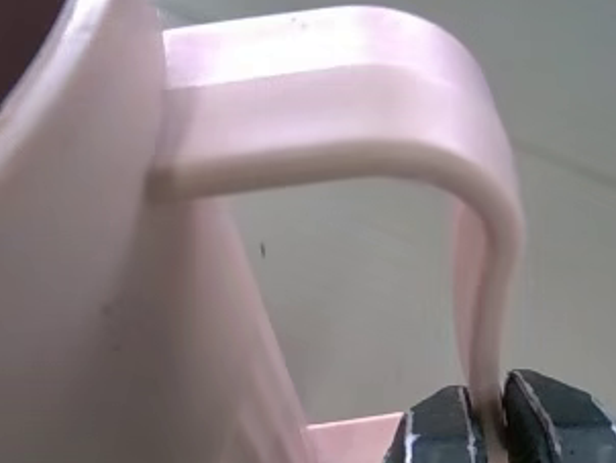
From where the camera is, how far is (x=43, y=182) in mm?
60

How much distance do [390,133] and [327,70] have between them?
0.033 feet

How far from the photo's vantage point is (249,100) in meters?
0.074

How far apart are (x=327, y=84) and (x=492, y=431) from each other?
44 millimetres

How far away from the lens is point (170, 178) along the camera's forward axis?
2.76 inches

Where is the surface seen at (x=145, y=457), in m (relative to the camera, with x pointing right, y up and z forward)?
(-0.016, -0.023, 0.081)

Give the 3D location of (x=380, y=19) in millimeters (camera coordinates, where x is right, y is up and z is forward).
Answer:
(7, 21, 81)

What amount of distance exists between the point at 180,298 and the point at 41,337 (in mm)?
16

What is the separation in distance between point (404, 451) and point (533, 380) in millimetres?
20

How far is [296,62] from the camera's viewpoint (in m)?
0.077

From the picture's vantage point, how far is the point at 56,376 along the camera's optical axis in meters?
0.069

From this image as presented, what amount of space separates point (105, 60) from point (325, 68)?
0.069 feet

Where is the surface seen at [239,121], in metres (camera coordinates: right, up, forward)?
(-0.006, 0.009, 0.073)

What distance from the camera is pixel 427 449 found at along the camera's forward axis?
0.243 ft

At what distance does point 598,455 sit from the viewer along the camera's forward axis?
0.229 feet

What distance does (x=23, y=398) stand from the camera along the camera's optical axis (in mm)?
67

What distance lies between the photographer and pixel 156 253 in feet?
0.242
